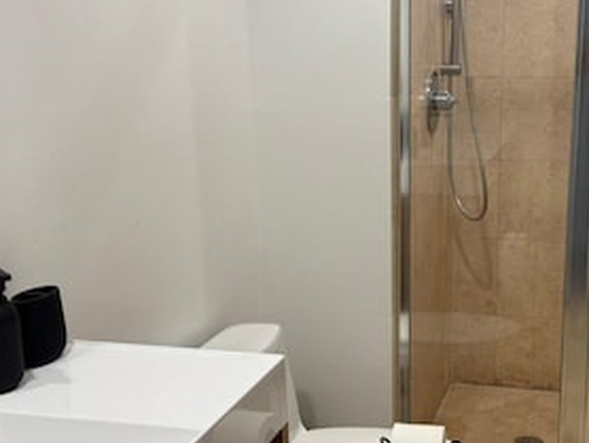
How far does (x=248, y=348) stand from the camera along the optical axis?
2.48 m

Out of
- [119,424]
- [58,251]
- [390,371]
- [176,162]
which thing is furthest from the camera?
[390,371]

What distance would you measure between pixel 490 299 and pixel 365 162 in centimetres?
74

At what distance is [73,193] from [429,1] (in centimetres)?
138

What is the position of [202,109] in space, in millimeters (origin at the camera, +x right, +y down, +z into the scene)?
(-240, -296, 2577)

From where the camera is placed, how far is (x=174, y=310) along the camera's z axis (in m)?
2.46

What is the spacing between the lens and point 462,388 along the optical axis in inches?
128

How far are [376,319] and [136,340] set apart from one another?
0.87m

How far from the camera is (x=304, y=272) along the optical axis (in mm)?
2933

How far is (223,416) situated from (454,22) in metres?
1.91

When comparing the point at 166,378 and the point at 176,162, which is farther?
the point at 176,162

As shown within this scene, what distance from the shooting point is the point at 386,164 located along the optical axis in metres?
2.80

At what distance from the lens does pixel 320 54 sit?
2795 millimetres

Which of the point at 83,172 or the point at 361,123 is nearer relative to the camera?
the point at 83,172

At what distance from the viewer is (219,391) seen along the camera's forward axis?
61.8 inches

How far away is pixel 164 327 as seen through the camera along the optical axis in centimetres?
241

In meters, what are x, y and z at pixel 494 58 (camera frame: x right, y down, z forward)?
(0.64, -0.52, 3.01)

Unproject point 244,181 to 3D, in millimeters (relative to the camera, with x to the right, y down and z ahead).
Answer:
(-143, -117, 2839)

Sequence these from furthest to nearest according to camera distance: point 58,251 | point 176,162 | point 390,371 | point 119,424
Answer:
point 390,371 → point 176,162 → point 58,251 → point 119,424

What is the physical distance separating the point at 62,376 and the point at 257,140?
1363mm

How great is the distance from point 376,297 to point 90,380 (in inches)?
53.8

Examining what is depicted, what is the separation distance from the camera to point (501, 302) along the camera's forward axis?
3179 mm

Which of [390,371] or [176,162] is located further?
[390,371]
